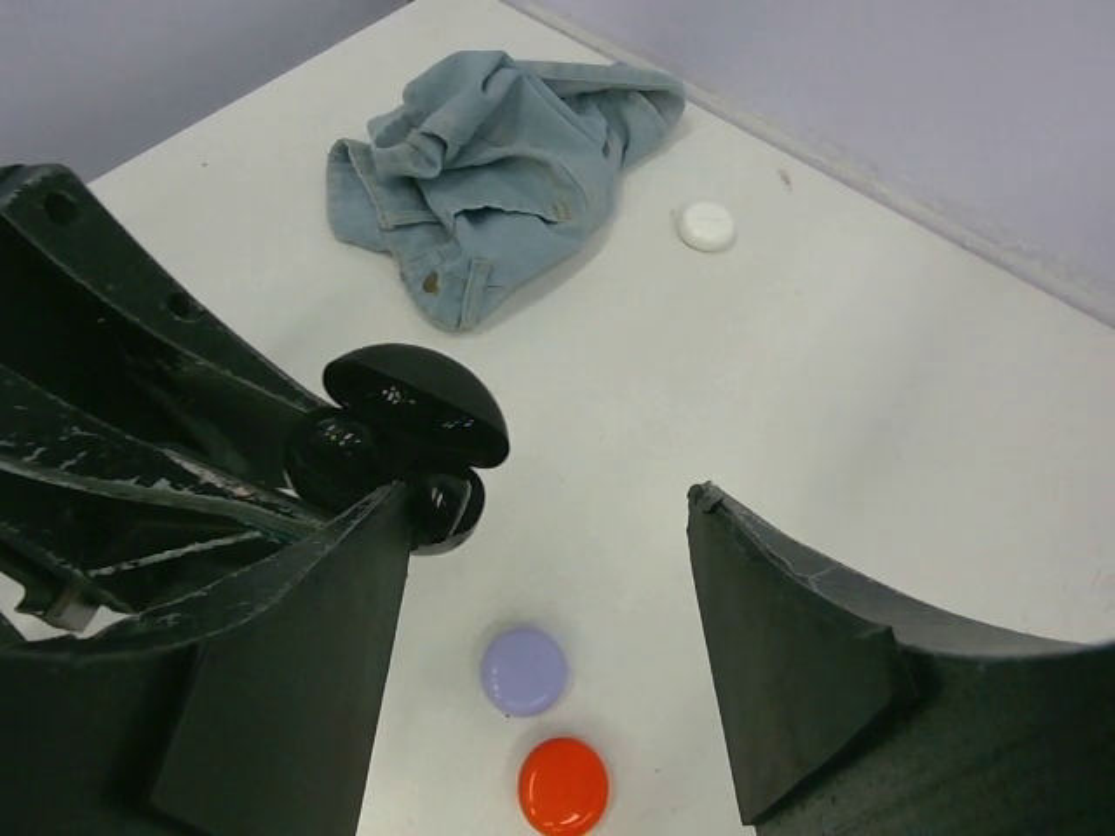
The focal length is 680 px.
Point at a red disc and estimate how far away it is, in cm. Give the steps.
Position in the image: (563, 775)
Edge pixels: (518, 787), (607, 787)
Span in pixels = 607 - 518 = 89 px
True span ≈ 4.7 cm
Depth = focal length · true span / span in pixels = 680 · 4.7 / 89 = 35.9 cm
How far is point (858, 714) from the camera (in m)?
0.067
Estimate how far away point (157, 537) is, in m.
0.170
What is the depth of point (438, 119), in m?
0.516
